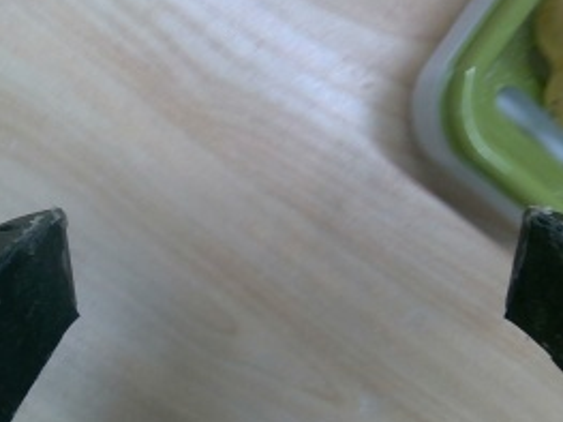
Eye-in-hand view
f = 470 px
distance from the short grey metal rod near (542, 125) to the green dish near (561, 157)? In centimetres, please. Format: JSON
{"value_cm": 1.4}

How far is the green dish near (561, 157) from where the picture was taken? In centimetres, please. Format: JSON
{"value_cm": 16.5}

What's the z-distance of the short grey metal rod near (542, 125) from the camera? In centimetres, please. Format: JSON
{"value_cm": 16.1}

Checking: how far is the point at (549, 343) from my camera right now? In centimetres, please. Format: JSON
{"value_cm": 8.4}

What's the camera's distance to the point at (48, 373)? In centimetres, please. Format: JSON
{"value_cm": 16.1}

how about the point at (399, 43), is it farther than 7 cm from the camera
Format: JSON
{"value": true}

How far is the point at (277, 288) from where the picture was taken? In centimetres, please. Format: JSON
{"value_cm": 16.7}

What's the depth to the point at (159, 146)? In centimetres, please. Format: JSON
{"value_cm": 15.4}

